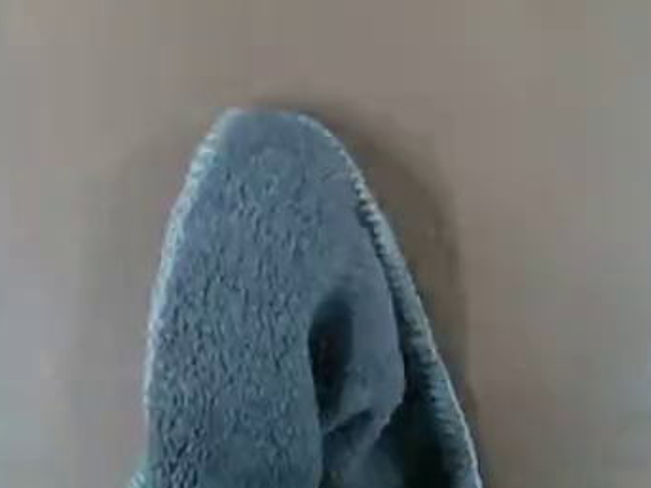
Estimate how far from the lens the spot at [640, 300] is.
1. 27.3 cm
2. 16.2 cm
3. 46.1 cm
2
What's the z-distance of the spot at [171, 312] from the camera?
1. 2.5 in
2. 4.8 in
2
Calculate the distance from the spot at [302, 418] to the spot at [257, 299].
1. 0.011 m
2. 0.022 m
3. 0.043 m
2
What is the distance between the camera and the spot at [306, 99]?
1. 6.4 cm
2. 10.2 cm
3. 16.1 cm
3
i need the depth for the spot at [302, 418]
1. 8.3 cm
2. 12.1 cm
2
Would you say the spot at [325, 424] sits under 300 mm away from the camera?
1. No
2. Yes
2
